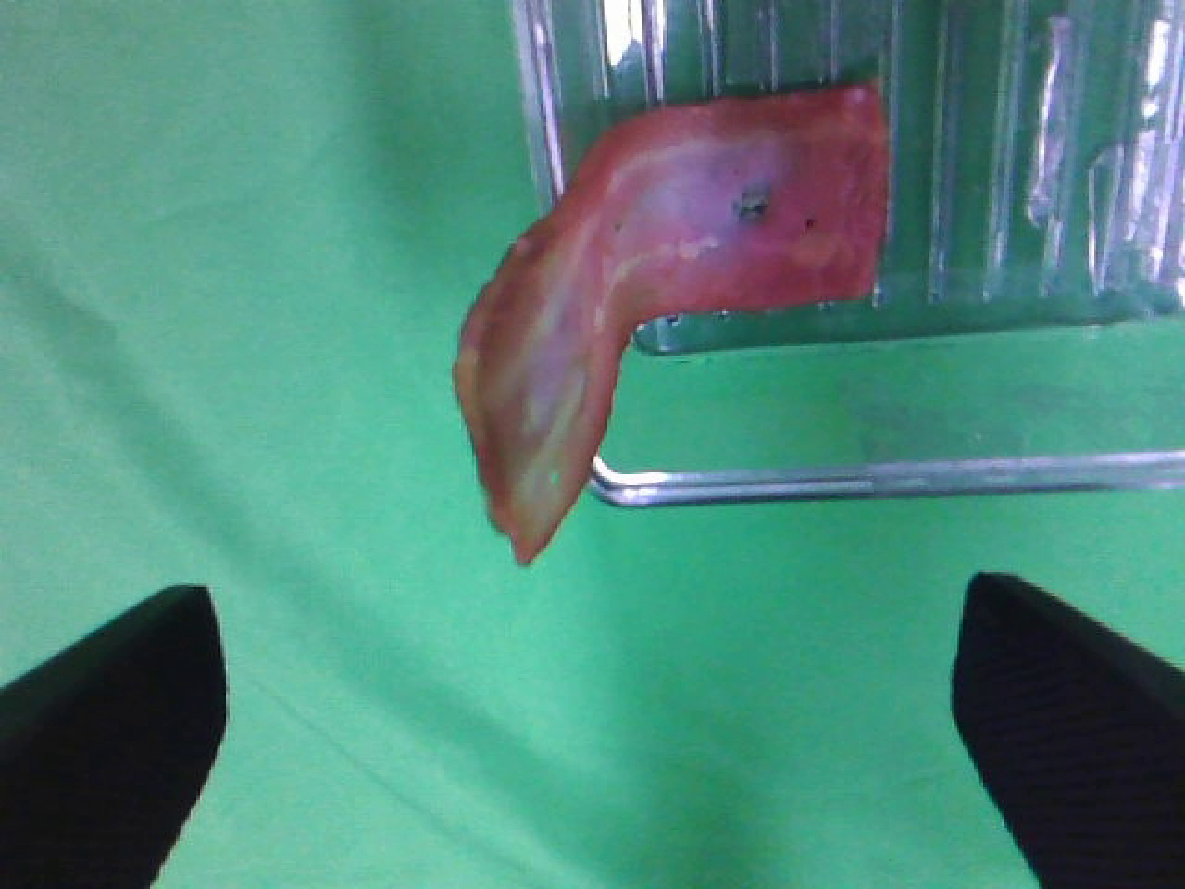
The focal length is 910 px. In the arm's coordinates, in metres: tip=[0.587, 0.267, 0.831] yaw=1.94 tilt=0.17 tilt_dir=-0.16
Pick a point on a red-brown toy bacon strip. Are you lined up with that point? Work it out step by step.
Red-brown toy bacon strip: pixel (726, 202)
Going straight down, the gripper lands at: (607, 457)
Offset right in the image ≈ 0.019 m
Offset up in the image ≈ 0.033 m
Image right, in the arm's axes = (cos(yaw), sin(yaw)) = (cos(1.94), sin(1.94)) = (-0.361, 0.933)
Image up, in the arm's axes = (-sin(yaw), cos(yaw)) = (-0.933, -0.361)
Move = offset right × image right + offset up × image up = 0.019 × (-0.361, 0.933) + 0.033 × (-0.933, -0.361) = (-0.038, 0.006) m
Goal = tip + move = (0.587, 0.267) + (-0.038, 0.006) = (0.549, 0.273) m
Length of the move = √((-0.038)² + 0.006²) = 0.038 m
Lined up (within 0.02 m)? 0.038 ≥ 0.02, so no
